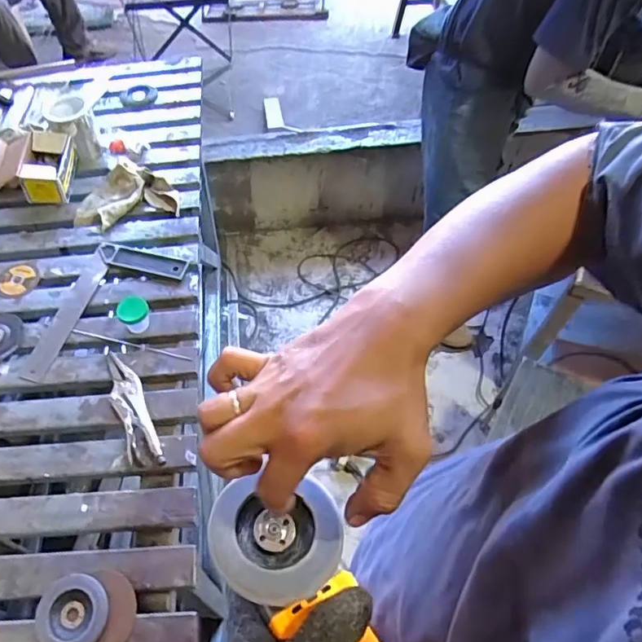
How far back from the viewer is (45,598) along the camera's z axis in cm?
58.8

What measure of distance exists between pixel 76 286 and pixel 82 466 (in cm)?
34.8

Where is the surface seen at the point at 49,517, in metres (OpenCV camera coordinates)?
(-0.372, 0.269, 0.649)

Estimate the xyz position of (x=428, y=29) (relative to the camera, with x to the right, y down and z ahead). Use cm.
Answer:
(24.6, -70.4, 129.7)

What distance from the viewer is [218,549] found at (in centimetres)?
34.8

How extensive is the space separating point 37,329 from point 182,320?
25.4cm

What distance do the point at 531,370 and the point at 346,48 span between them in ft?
5.837

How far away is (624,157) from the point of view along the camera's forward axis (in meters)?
0.378

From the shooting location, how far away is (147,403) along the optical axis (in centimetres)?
74.9

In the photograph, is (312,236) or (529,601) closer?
(529,601)

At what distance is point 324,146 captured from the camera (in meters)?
1.863

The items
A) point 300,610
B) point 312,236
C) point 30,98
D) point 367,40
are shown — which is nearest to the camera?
point 300,610

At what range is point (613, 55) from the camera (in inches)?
49.34

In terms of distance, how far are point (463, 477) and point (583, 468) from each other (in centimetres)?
13.5

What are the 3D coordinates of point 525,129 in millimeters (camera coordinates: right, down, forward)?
(644, -624, 1796)

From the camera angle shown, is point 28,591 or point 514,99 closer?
point 28,591

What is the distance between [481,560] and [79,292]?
787 millimetres

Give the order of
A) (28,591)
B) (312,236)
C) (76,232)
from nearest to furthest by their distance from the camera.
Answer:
(28,591) → (76,232) → (312,236)

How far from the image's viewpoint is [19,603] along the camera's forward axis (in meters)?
0.608

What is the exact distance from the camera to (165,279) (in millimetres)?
892

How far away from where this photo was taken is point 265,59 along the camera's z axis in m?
2.391

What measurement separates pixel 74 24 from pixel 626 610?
281.4cm

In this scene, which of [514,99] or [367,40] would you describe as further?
[367,40]
